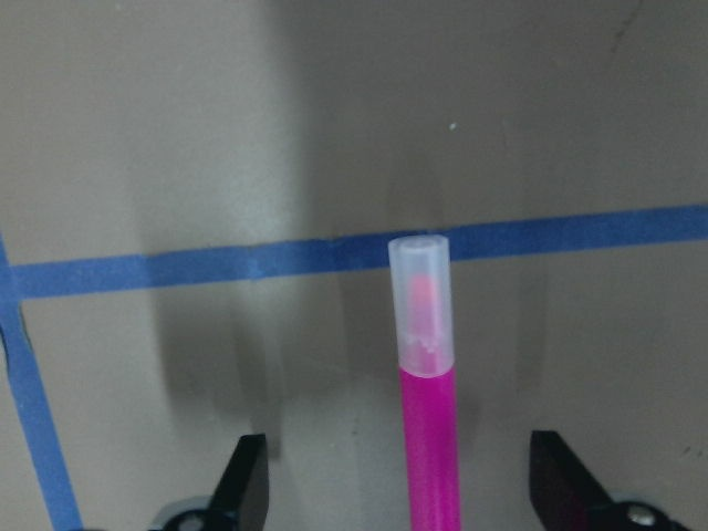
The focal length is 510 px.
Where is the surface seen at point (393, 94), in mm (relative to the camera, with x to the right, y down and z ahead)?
(9, -44, 132)

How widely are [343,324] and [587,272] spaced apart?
71mm

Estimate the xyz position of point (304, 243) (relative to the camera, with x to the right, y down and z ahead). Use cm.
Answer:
(-1.4, -0.7, 14.2)

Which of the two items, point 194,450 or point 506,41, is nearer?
point 506,41

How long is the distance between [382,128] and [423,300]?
0.154ft

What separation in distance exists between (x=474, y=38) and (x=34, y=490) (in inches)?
7.35

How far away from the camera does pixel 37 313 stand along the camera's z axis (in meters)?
0.15

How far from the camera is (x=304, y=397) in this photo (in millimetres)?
154

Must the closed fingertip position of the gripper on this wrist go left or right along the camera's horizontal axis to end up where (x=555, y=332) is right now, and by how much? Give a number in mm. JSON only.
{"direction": "right", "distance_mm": 46}

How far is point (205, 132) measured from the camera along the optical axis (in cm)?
13.4

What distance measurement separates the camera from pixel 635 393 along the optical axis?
156 millimetres

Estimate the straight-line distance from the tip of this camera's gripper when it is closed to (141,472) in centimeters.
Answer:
8.0

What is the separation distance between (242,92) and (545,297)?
0.329 feet

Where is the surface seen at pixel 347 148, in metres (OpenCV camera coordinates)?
(-0.002, -0.031, 0.135)

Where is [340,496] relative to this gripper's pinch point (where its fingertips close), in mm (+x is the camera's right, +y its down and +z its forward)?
(-18, 16, 4)

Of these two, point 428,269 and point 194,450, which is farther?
point 194,450

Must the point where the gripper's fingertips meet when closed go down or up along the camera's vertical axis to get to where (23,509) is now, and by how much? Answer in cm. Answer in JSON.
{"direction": "down", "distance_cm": 2.0}

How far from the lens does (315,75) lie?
0.428 ft

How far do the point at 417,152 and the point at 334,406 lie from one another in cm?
7.9

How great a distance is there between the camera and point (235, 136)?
0.13 metres

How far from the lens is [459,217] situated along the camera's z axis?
0.14m

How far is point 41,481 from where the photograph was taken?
161mm

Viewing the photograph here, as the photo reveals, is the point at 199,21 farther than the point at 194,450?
No

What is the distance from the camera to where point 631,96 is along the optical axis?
0.13 meters

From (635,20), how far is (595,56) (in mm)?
13
